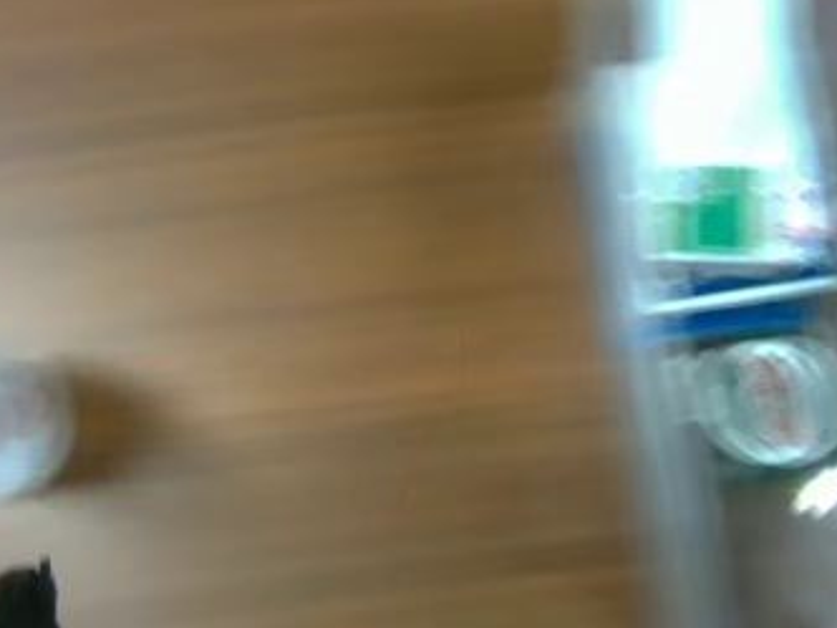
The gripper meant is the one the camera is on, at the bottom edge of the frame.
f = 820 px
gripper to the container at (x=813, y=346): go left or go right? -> right
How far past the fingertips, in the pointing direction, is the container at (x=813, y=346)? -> ~265 mm
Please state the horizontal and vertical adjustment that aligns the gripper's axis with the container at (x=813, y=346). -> 165 mm right; 106 mm down
